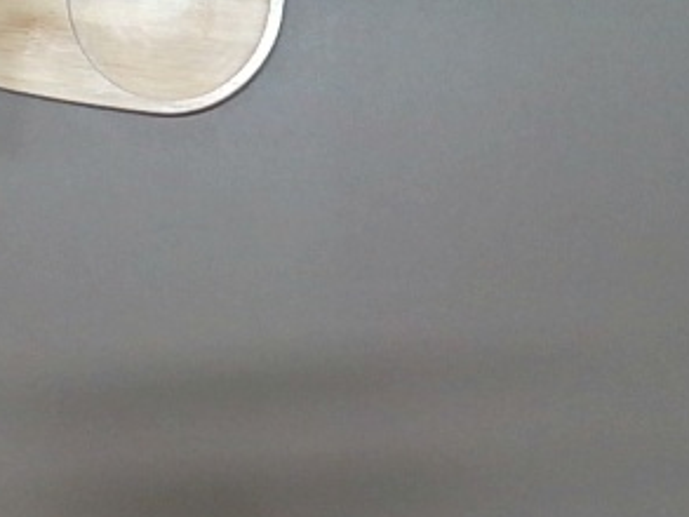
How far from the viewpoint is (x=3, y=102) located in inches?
21.17

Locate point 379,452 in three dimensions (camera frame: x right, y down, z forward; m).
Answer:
(0.021, 0.122, 0.576)

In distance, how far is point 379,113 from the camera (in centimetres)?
55.6

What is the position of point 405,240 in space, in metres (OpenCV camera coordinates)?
(0.035, -0.010, 0.564)

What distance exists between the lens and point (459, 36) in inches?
21.87

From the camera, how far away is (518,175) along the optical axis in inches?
22.29

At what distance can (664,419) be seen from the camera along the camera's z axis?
58.8 cm

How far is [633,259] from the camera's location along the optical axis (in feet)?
1.892

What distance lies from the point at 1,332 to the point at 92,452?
3.78 inches

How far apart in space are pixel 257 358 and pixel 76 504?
0.152m

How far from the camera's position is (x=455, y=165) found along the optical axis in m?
0.562

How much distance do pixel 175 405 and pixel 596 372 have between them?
0.261 meters

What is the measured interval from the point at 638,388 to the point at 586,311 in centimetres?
5.9

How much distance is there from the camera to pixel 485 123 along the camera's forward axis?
0.562 metres

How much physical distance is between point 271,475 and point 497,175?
232 mm

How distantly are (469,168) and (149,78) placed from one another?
0.650 ft

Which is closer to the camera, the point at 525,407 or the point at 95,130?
the point at 95,130

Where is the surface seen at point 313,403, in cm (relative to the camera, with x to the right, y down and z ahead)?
(-2.0, 9.1, 57.0)

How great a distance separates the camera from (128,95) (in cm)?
53.9
